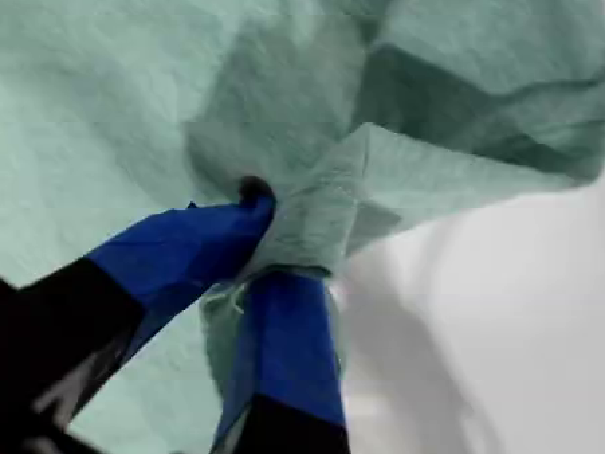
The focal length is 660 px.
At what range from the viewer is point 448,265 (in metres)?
0.24

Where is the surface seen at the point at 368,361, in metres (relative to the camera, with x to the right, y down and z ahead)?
(0.025, 0.053, 0.256)

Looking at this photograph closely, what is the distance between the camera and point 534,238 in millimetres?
226

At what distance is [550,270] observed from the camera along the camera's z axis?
0.744 ft

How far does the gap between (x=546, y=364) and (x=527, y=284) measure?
3.0 cm

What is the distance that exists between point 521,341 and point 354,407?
0.07 m

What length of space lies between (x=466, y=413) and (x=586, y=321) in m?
0.06

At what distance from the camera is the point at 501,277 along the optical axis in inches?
9.14

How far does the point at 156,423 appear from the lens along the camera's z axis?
30.1 centimetres

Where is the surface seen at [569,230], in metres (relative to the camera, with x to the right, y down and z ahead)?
(0.087, 0.001, 0.222)

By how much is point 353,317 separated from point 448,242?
0.05m

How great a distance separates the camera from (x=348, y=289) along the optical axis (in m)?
0.25

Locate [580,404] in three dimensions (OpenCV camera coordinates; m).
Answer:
(0.096, 0.062, 0.235)

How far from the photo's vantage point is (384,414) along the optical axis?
0.855 ft

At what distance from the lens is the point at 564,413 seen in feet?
0.78

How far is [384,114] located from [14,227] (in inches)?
7.06

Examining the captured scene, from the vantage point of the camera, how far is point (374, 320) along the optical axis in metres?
0.25

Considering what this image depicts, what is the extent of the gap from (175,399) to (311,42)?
0.557ft
